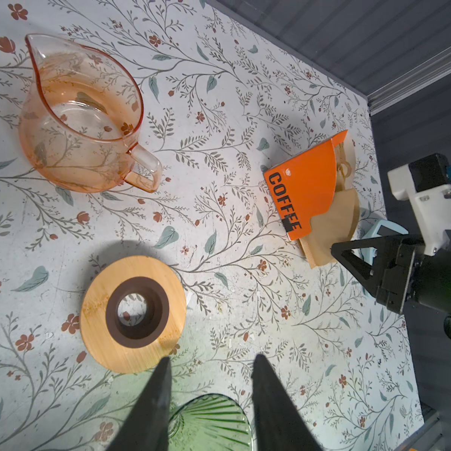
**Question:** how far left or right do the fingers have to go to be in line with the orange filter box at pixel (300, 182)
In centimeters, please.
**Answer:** 12.8 cm right

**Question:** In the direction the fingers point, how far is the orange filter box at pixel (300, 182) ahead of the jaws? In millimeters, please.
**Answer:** 278 mm

